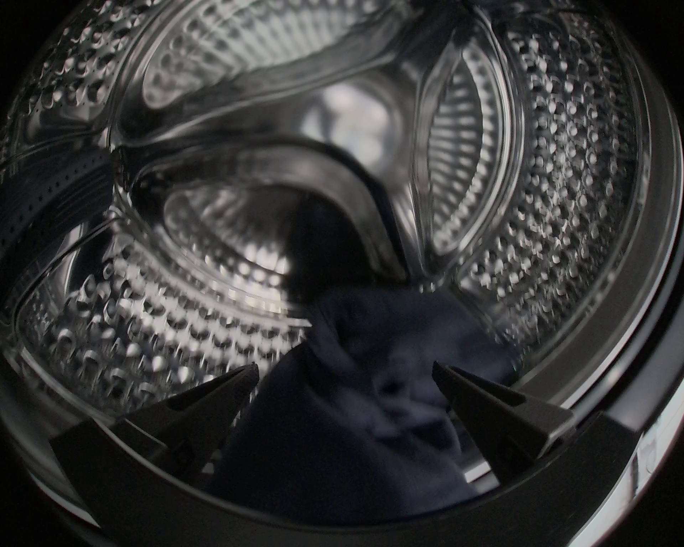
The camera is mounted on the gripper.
Input: How far into the scene is the surface at column 344, row 232, counting from the camera? Answer in a sentence.
Output: The z-distance from the camera to the surface at column 344, row 232 is 7.8 in.
Input: Which has more distance from the camera: the surface at column 252, row 139 or the surface at column 274, row 195? Answer in a sentence.
Output: Between the surface at column 274, row 195 and the surface at column 252, row 139, the greater distance from the camera belongs to the surface at column 274, row 195.
Input: Out of the surface at column 206, row 182 and the surface at column 363, row 248, which one is the farther away? Answer in a sentence.
Output: Of the surface at column 206, row 182 and the surface at column 363, row 248, the one sitting further away is the surface at column 363, row 248.
Input: Would you say the surface at column 461, row 199 lies more than 20 in from where the camera is?
Output: No.
Input: Taking depth into account, what's the distance between the surface at column 252, row 139 and the surface at column 461, row 199? Answer in a sentence.
Output: Going straight from the surface at column 252, row 139 to the surface at column 461, row 199 covers 10.2 in.
Input: What's the depth of the surface at column 258, row 197 in this frame? Answer in a sentence.
Output: As far as I can tell, the surface at column 258, row 197 is 6.3 in from the camera.
Input: The surface at column 274, row 195 and the surface at column 258, row 197: distance? Answer in a sentence.
Output: A string stretched from the surface at column 274, row 195 to the surface at column 258, row 197 would measure 0.6 in.
Input: Distance between the surface at column 206, row 182 and the surface at column 344, row 232 please
Answer in a sentence.
Output: The real-world distance between the surface at column 206, row 182 and the surface at column 344, row 232 is approximately 5.9 in.
